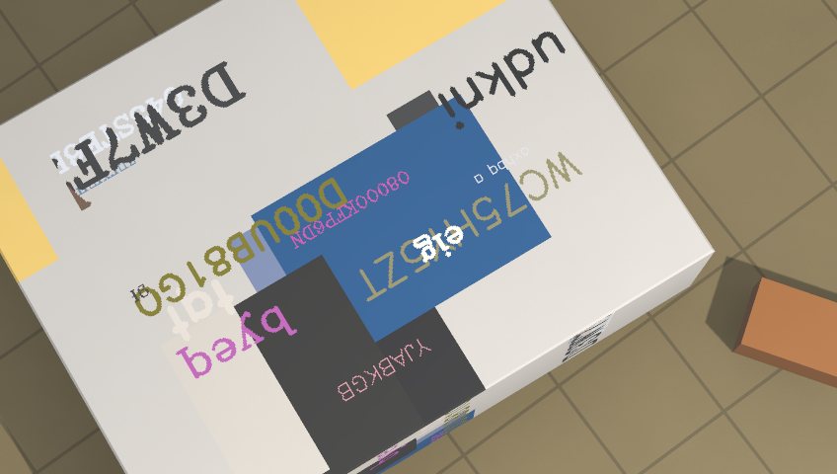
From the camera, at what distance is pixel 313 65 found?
24.25 inches

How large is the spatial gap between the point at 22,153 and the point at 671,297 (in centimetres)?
23.7

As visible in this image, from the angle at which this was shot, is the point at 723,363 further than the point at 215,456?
Yes

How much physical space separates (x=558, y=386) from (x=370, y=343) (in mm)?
89

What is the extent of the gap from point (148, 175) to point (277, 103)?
0.050 meters

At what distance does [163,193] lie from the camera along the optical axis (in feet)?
1.988

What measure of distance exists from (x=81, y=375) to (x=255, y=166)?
9.0cm

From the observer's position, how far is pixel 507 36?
0.618 m

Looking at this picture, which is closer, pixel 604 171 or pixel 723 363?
pixel 604 171

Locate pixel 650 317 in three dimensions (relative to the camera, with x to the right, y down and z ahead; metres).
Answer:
(0.085, 0.029, 0.657)

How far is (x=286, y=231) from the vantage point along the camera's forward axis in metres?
0.603

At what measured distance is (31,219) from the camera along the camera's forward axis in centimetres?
60.4

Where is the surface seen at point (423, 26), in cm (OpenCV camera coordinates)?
(0.2, -7.2, 61.9)

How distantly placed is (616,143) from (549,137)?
2.3 centimetres

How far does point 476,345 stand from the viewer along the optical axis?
0.594m

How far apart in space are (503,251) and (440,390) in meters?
0.051

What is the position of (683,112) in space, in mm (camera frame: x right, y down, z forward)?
(99, -47, 674)

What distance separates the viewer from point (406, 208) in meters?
0.604

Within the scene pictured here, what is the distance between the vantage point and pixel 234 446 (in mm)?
587

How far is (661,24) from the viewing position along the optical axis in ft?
2.239
